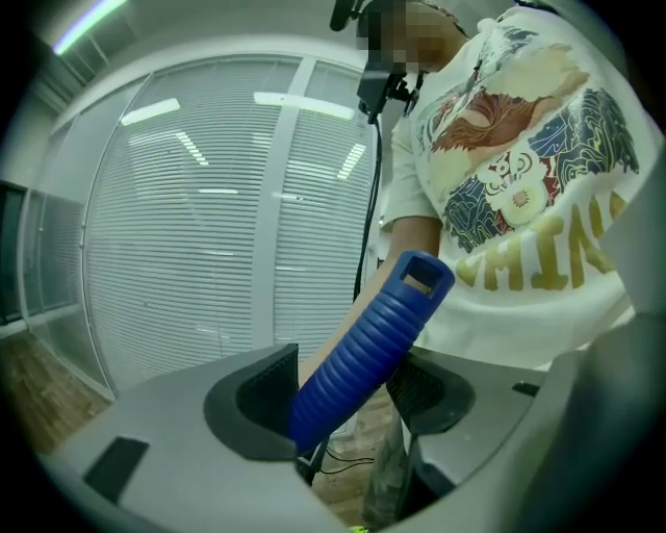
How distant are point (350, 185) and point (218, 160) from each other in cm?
59.5

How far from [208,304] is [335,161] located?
32.43 inches

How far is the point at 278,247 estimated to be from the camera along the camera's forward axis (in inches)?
23.55

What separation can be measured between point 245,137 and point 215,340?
891mm

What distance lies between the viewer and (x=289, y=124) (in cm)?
56.3

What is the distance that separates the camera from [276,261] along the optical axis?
599mm

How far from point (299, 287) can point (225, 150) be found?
0.687m

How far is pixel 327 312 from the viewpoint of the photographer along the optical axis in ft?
2.203

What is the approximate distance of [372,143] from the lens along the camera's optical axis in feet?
2.227

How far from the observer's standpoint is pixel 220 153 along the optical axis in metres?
0.491

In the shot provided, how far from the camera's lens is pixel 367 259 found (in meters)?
0.704

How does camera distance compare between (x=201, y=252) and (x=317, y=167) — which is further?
(x=317, y=167)

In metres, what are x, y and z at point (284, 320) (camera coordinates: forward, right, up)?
(0.620, -0.224, -0.219)

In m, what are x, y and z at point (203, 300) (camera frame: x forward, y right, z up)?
(0.515, -0.545, -0.132)

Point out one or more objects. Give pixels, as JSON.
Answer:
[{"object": "blue ribbed handle grip", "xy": [364, 354]}]

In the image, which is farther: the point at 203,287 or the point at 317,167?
the point at 317,167

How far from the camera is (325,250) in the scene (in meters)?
0.654
